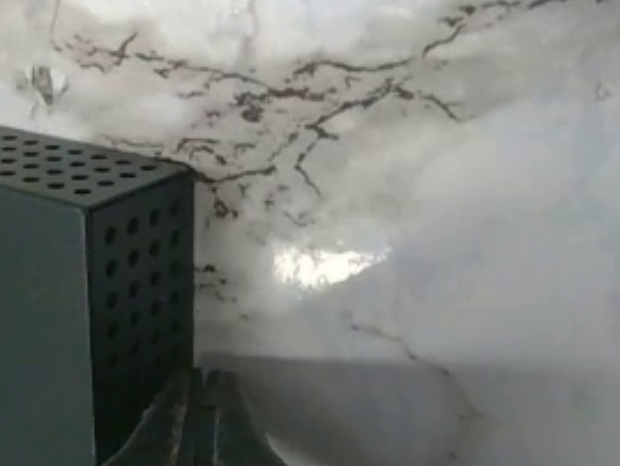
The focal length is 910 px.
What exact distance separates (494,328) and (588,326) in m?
0.012

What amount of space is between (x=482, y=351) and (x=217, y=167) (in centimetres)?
4.8

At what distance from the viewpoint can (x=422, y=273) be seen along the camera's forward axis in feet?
0.417

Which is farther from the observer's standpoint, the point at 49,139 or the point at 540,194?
the point at 49,139

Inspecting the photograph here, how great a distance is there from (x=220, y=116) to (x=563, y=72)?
0.050 metres

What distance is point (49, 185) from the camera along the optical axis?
5.06 inches

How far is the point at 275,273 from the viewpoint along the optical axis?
0.456ft

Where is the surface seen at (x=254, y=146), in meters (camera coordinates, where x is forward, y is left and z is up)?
(0.135, 0.008, 0.013)

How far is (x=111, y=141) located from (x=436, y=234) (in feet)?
0.187

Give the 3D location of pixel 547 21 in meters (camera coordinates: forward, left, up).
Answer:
(0.110, -0.028, 0.025)

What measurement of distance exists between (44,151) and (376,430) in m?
0.069

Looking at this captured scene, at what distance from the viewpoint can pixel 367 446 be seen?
0.457 feet

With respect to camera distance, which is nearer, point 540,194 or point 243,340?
point 540,194

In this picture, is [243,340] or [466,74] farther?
[243,340]

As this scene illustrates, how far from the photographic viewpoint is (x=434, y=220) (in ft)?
0.407

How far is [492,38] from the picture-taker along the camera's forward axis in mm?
114

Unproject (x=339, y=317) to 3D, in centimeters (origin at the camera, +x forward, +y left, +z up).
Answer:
(13.5, -0.4, -1.3)

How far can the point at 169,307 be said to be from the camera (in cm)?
14.2

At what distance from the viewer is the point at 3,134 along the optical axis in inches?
5.99

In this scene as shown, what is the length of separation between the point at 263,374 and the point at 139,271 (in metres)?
0.028

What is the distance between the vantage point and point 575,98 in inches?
4.38
